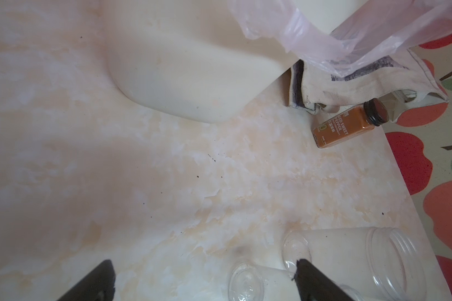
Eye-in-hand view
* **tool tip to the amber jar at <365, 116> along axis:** 24 centimeters
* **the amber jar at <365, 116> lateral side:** Right
